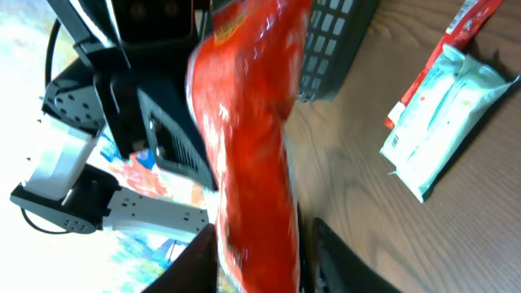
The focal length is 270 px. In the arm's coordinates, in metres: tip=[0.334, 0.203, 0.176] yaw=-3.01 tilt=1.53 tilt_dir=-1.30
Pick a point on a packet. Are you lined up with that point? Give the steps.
Packet: at (461, 86)
Where the gripper would land, going straight down: (257, 242)
Gap right in the picture: about 0.054 m
Gap up in the picture: about 0.149 m
Picture right, in the arm's axes = (cos(yaw), sin(yaw)) = (cos(-3.01), sin(-3.01)) = (-0.991, -0.131)
Picture up, in the arm's axes = (-sin(yaw), cos(yaw)) = (0.131, -0.991)
Move = gap right * picture right + gap up * picture up = 0.054 * (-0.991, -0.131) + 0.149 * (0.131, -0.991) = (-0.034, -0.155) m
Goal = tip + move = (0.334, 0.203) + (-0.034, -0.155) = (0.300, 0.048) m
Length of the move = sqrt((-0.034)^2 + (-0.155)^2) = 0.159 m
Lined up (within 0.02 m)? 0.159 >= 0.02, so no
